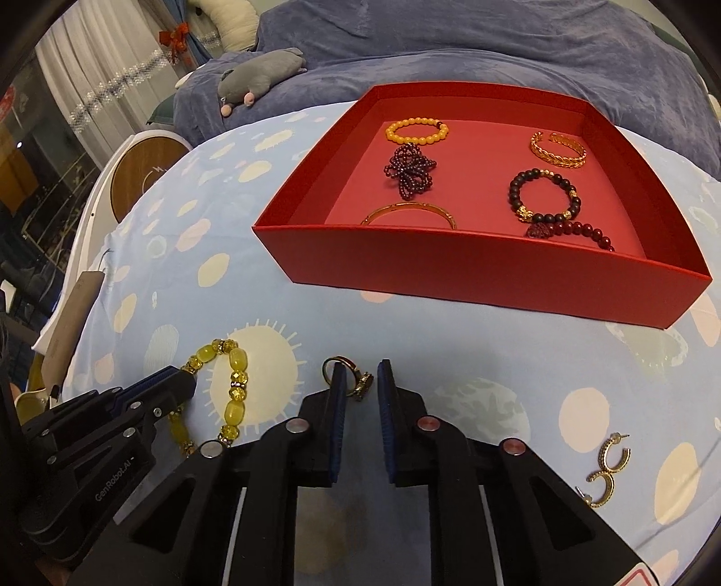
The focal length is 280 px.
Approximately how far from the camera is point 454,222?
0.16 m

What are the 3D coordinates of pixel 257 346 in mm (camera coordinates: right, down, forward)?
(-60, 25, 152)

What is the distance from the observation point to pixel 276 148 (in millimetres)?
312

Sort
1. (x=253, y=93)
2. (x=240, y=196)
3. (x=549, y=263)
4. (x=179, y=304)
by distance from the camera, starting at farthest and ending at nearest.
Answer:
(x=253, y=93)
(x=240, y=196)
(x=179, y=304)
(x=549, y=263)

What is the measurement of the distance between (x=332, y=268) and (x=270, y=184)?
0.560 feet

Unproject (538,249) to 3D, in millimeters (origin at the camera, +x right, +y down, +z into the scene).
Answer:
(66, -20, 88)

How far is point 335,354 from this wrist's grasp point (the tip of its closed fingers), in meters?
0.02

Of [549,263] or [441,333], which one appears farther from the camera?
[441,333]

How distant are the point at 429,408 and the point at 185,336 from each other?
0.553 feet

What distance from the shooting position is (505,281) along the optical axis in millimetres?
110

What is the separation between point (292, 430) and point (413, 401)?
0.04 metres

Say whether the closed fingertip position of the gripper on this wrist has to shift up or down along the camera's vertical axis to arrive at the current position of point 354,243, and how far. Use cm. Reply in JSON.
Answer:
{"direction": "up", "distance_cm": 6.3}

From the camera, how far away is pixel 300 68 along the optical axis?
0.92 metres

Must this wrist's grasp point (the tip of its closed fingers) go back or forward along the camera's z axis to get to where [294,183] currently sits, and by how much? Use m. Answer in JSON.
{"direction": "forward", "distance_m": 0.026}

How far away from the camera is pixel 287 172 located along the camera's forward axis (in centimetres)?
26.0

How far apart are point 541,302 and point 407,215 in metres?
0.10

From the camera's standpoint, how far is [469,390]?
112 mm

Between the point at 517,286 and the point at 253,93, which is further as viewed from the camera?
the point at 253,93

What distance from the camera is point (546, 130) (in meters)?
0.21

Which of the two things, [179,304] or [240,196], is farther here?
[240,196]

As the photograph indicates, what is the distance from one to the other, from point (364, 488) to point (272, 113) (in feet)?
3.46

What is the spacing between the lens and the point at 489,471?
0.211ft

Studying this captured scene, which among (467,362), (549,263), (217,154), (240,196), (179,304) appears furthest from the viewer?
(217,154)

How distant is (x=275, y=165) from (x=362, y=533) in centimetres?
33.4

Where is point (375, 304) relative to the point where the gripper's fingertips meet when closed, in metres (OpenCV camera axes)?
(0.006, -0.036, 0.018)

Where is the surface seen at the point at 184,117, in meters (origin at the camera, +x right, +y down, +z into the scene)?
(-0.772, -0.809, 0.825)

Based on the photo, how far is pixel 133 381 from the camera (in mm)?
164
